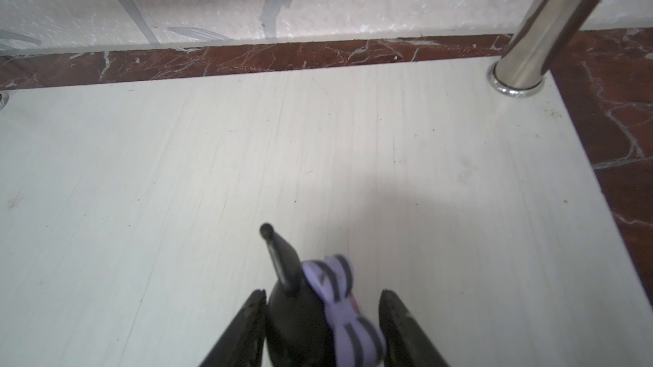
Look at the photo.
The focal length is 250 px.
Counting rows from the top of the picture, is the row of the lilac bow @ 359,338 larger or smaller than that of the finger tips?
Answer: Larger.
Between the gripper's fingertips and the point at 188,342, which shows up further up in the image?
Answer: The gripper's fingertips.
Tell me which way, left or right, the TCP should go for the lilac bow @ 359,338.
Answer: Right.
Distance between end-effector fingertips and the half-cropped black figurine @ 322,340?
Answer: 2.7 cm.
